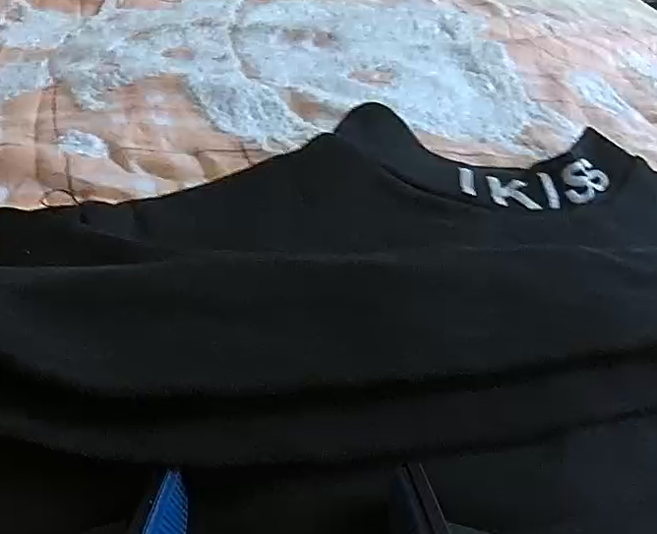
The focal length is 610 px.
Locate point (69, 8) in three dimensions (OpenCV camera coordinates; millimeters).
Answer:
(-168, -179, 355)

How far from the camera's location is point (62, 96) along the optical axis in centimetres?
26.8

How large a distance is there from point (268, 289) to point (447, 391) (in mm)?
47

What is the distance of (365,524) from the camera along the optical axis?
0.116 meters

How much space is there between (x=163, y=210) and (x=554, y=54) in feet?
1.204

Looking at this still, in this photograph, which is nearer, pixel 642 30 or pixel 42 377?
pixel 42 377

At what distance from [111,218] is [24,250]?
0.035 metres

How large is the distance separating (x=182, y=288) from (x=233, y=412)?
29mm

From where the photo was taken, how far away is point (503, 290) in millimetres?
150

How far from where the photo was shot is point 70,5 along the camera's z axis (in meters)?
0.357

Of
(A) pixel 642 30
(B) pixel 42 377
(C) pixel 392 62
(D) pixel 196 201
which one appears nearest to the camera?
(B) pixel 42 377

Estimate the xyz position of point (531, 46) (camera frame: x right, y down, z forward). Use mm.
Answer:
(158, -172, 430)

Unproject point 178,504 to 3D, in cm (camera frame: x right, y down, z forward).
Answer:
(-2.8, 4.4, 10.6)

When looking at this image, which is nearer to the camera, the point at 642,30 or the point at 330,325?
the point at 330,325

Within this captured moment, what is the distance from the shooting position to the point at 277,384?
4.70 inches

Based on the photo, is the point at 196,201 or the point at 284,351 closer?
the point at 284,351

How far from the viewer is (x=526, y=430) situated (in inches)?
5.39

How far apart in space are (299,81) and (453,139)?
8.6cm

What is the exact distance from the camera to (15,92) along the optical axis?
0.880 ft

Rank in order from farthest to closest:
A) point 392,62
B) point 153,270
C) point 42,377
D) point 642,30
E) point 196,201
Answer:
point 642,30 → point 392,62 → point 196,201 → point 153,270 → point 42,377

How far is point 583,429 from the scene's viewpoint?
142 millimetres

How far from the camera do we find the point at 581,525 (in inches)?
4.80
